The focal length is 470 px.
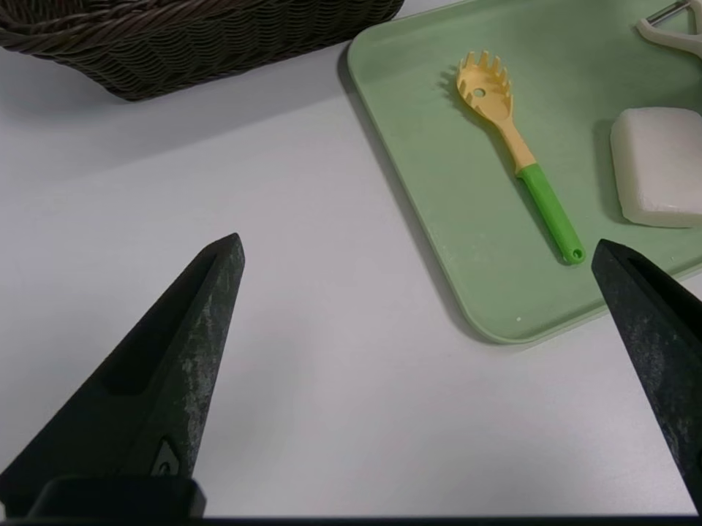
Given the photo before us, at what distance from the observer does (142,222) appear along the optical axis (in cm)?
32.9

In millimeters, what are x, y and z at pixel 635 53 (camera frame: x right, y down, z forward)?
(233, -172, 370)

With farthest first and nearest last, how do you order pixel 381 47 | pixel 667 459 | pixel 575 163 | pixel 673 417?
pixel 381 47
pixel 575 163
pixel 667 459
pixel 673 417

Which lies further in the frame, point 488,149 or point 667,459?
point 488,149

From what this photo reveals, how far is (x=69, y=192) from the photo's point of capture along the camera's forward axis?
1.105 ft

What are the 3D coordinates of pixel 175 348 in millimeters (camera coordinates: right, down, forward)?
(-31, 15, 85)

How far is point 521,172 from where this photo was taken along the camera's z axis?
323 mm

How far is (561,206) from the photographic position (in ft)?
1.027

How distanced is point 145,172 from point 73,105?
3.28 inches

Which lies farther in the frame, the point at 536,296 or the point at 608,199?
the point at 608,199

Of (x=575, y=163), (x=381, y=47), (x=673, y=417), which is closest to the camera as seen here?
(x=673, y=417)

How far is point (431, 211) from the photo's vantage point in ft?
1.070

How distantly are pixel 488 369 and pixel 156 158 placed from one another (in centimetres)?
27.1

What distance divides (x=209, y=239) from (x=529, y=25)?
0.307 m

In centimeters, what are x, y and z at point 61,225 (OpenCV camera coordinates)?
(-19.5, -2.5, 32.9)

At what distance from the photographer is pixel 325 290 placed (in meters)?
0.310

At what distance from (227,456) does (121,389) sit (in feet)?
0.737

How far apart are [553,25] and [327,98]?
0.659 ft

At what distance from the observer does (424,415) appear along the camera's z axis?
0.931ft

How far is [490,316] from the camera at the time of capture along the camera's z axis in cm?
30.1

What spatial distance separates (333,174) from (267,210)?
5.3 cm

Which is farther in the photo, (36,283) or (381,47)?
(381,47)

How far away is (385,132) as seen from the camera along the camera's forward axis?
0.347 m
